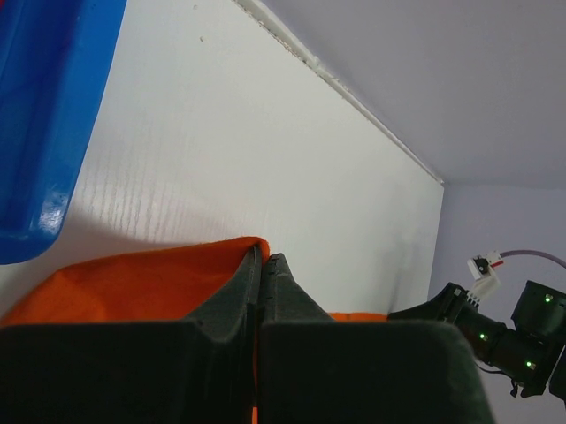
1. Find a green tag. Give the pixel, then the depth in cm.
not in the image
2. Find the cloth and give the pixel.
133,283
3. Is the surface at 313,211 less than 20 centimetres from the camera?
no
